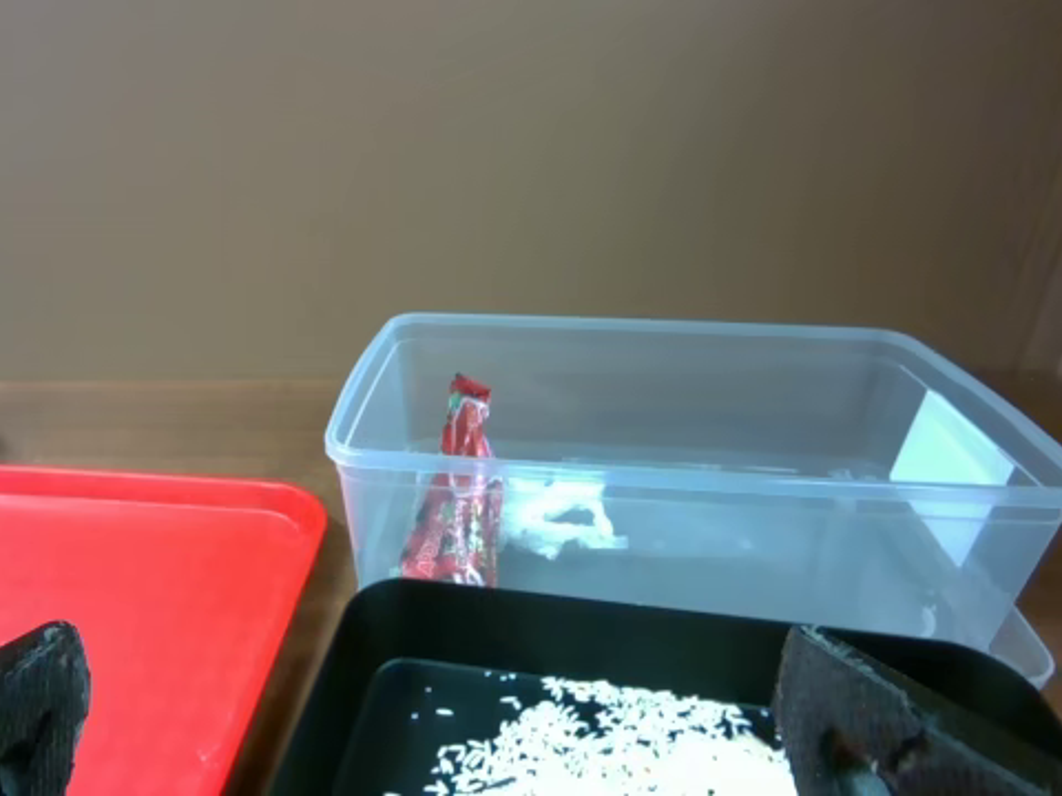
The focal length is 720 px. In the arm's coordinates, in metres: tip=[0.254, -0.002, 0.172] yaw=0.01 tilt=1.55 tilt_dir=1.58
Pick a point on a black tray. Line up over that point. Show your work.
Black tray: pixel (706, 655)
Spot straight below the gripper: below the image
Error right in the image ≈ 0.116 m
Error up in the image ≈ 0.158 m
Image right, in the arm's axes = (cos(yaw), sin(yaw)) = (cos(0.01), sin(0.01)) = (1.000, 0.010)
Image up, in the arm's axes = (-sin(yaw), cos(yaw)) = (-0.010, 1.000)
Move = error right × image right + error up × image up = 0.116 × (1.000, 0.010) + 0.158 × (-0.010, 1.000) = (0.114, 0.159) m
New position = tip + move = (0.254, -0.002) + (0.114, 0.159) = (0.368, 0.157) m
Length of the move = √(0.114² + 0.159²) = 0.196 m
Lined up before the move (within 0.02 m)? 0.196 ≥ 0.02, so no
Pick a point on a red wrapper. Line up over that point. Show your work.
Red wrapper: pixel (450, 551)
Spot straight below the gripper: below the image
Error right in the image ≈ 0.006 m
Error up in the image ≈ 0.187 m
Image right, in the arm's axes = (cos(yaw), sin(yaw)) = (cos(0.01), sin(0.01)) = (1.000, 0.010)
Image up, in the arm's axes = (-sin(yaw), cos(yaw)) = (-0.010, 1.000)
Move = error right × image right + error up × image up = 0.006 × (1.000, 0.010) + 0.187 × (-0.010, 1.000) = (0.004, 0.187) m
New position = tip + move = (0.254, -0.002) + (0.004, 0.187) = (0.258, 0.185) m
Length of the move = √(0.004² + 0.187²) = 0.187 m
Lined up before the move (within 0.02 m)? 0.187 ≥ 0.02, so no
